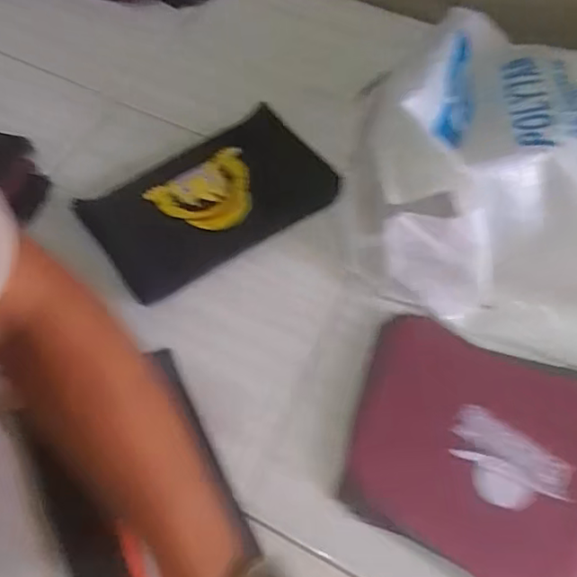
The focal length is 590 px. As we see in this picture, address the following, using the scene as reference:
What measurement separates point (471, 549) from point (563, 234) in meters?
0.325

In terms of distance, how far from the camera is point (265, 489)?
0.583m

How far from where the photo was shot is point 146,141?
31.06 inches

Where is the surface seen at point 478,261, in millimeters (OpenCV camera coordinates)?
(196, -30, 644)

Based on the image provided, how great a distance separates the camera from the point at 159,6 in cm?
97.5

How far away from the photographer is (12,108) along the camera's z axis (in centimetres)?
78.6

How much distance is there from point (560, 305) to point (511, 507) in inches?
8.65

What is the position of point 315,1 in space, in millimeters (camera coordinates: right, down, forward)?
(45, -496, 999)

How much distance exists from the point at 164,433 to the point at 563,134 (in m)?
0.525

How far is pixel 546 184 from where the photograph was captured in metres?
0.624

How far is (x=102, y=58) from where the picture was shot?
0.875 meters

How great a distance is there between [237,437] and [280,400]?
0.061m

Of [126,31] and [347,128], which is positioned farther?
[126,31]

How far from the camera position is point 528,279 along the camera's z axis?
66.9 centimetres

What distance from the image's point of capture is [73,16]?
931mm

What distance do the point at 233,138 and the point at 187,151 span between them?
6.5 centimetres

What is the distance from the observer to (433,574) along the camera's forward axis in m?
0.562

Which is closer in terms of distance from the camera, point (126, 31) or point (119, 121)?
point (119, 121)

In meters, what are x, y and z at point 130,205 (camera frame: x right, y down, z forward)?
(-0.199, -0.105, 0.713)

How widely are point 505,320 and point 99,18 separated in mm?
784

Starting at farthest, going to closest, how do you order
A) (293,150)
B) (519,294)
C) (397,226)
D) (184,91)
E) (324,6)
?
(324,6) → (184,91) → (293,150) → (519,294) → (397,226)

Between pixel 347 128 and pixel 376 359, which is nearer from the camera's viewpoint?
pixel 376 359

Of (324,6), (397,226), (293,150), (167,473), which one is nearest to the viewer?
(167,473)
